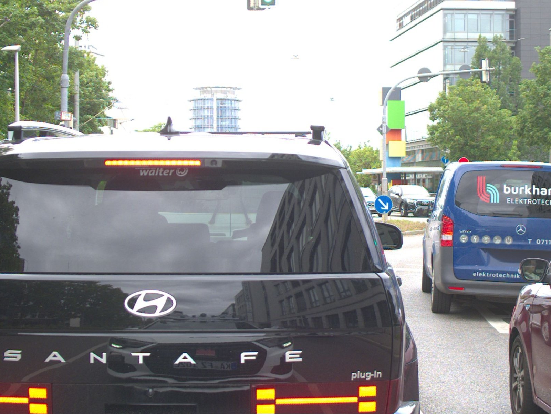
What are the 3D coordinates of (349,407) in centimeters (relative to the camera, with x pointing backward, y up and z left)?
(-388, -65, -24)

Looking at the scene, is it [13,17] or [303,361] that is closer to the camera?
[303,361]

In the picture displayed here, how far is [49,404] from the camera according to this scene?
3844 mm

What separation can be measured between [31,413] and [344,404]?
102cm

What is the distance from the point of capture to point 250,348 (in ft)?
12.2

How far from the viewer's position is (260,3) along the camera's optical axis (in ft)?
88.6

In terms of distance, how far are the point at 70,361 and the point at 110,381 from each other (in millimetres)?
165

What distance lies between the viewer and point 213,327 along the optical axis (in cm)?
381

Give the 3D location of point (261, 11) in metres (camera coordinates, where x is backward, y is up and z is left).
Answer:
(-27.12, 4.45, 0.33)

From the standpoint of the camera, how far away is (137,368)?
12.3 feet

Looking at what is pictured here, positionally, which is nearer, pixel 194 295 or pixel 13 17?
pixel 194 295

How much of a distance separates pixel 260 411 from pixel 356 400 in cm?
31

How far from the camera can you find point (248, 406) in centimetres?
374

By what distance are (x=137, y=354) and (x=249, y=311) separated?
1.24 feet

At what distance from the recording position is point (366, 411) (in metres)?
3.89

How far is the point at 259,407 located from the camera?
375cm

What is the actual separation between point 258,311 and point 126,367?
0.45 meters

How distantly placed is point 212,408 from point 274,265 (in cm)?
50

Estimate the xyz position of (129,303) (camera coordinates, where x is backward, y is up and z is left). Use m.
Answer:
(-3.75, -0.30, 0.46)

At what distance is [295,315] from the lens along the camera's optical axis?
12.3 ft

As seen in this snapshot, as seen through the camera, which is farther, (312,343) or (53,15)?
(53,15)
